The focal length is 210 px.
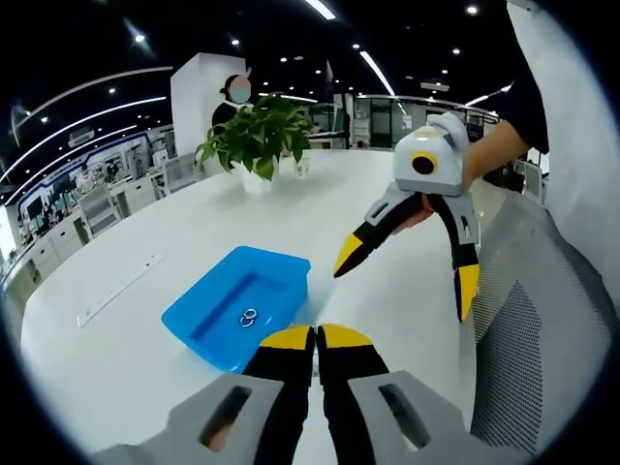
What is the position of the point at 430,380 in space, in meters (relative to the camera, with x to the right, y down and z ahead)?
(0.119, 0.151, 0.143)

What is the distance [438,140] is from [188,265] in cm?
43.2

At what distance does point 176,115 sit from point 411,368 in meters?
4.17

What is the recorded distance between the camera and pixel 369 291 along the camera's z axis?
27.2cm

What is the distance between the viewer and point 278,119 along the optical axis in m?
0.54

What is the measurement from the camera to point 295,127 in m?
0.57

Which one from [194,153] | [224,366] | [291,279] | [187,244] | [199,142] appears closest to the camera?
[224,366]

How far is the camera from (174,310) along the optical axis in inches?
7.38

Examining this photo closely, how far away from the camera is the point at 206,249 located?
39.1 centimetres

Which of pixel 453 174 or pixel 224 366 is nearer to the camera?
pixel 224 366

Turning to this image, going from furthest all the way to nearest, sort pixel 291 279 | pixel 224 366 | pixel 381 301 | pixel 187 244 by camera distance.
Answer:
1. pixel 187 244
2. pixel 291 279
3. pixel 381 301
4. pixel 224 366

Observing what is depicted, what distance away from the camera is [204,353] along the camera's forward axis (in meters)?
0.14

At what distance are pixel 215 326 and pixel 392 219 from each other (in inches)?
10.02

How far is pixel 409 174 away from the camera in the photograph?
187 millimetres

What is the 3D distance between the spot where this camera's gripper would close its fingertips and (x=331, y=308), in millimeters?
142

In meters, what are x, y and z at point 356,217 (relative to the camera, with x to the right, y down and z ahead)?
(0.100, -0.037, 0.480)

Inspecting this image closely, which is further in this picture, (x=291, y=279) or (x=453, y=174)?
(x=291, y=279)

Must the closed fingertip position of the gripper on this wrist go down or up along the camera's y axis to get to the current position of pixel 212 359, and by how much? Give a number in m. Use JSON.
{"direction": "down", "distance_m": 0.053}

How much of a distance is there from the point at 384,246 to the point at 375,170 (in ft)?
2.22

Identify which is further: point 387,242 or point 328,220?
point 328,220

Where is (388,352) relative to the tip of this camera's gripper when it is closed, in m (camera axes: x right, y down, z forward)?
(0.078, 0.072, 0.070)

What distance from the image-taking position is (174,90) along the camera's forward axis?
92.38 inches

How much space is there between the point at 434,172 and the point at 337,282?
0.656 feet

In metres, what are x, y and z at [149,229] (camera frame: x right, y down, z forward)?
(-0.534, -0.013, 0.507)

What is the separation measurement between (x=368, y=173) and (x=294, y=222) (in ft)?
1.74

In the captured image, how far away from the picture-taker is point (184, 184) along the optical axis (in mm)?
2203

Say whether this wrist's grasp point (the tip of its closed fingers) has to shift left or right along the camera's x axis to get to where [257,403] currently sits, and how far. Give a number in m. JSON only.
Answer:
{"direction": "left", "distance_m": 0.020}
